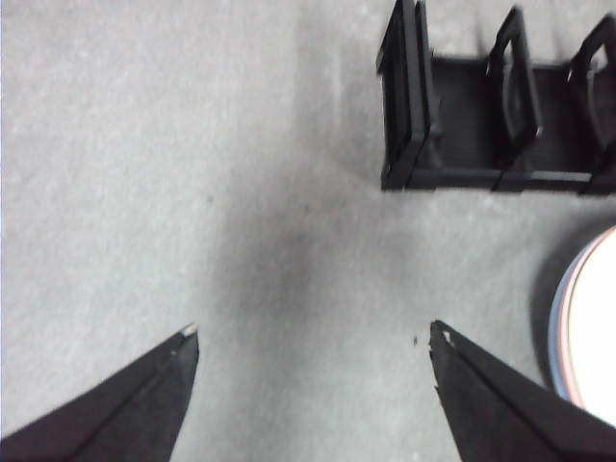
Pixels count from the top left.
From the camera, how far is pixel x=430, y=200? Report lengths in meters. Maybe 0.346 meters.
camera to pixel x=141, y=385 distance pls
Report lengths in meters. Maybe 0.091 meters.
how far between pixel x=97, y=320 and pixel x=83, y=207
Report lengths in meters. Approximately 0.084 meters.
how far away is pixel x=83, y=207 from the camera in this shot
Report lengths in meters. 0.321 meters, roughly.
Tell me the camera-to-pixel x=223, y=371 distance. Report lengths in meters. Estimated at 0.294 meters.
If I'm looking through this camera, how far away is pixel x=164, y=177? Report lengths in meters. Roughly 0.334 meters.
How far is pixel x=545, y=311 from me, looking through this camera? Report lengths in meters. Somewhere near 0.326 meters.
